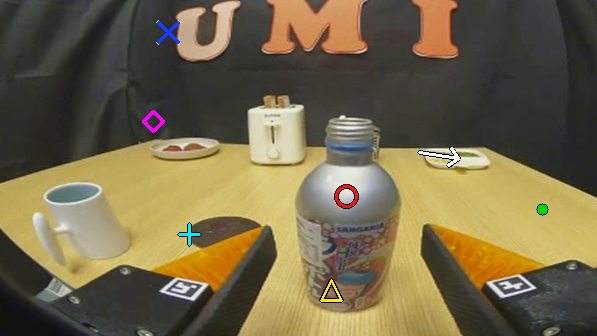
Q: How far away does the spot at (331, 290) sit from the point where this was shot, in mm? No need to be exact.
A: approximately 206 millimeters
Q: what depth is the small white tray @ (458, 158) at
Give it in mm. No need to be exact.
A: approximately 647 millimeters
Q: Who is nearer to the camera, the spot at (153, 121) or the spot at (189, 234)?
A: the spot at (189, 234)
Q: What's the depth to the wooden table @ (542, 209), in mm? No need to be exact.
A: approximately 326 millimeters
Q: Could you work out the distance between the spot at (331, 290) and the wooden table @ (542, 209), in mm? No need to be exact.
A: approximately 382 millimeters
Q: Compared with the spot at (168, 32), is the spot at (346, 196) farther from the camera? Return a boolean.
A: false
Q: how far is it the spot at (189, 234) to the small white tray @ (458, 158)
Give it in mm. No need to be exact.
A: approximately 641 millimeters
